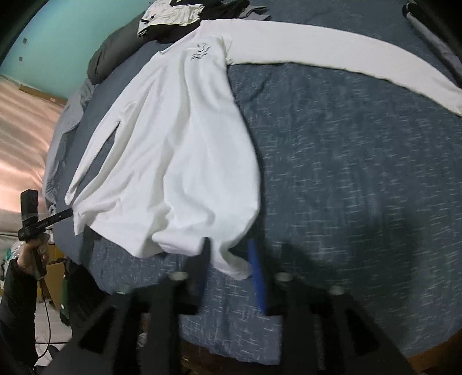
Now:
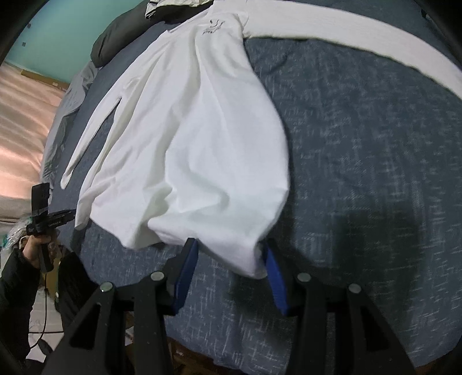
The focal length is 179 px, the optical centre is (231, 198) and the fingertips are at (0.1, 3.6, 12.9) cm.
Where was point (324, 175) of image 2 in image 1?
[288, 194]
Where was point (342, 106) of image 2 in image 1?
[308, 132]
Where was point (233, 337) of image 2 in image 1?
[222, 326]
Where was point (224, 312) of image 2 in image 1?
[214, 305]
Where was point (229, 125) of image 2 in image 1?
[215, 155]
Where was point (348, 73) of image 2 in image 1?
[318, 97]
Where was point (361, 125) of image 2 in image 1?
[323, 148]
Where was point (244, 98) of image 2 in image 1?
[225, 129]
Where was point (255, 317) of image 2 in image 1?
[238, 309]
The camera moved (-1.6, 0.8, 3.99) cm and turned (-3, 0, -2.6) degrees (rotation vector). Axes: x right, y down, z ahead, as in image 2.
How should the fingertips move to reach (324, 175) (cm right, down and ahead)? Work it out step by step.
Same point in image 1: (288, 194)
Lens distortion: too large to triangulate
Depth ≈ 11.9 cm
Right of the camera ≈ 6.9 cm
Down from the camera ≈ -1.7 cm
From the fingertips = (right, down, depth) − fingertips = (6.9, -1.7, 11.9) − (0.1, 3.6, 12.9) = (6.8, -5.3, -1.0) cm
Between the fingers? no
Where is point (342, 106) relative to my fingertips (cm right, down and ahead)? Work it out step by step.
Same point in image 1: (308, 132)
Lens distortion: too large to triangulate
Depth ≈ 12.1 cm
Right of the camera ≈ 10.0 cm
Down from the camera ≈ -8.2 cm
From the fingertips = (right, down, depth) − fingertips = (10.0, -8.2, 12.1) − (0.1, 3.6, 12.9) = (9.9, -11.8, -0.8) cm
Between the fingers? no
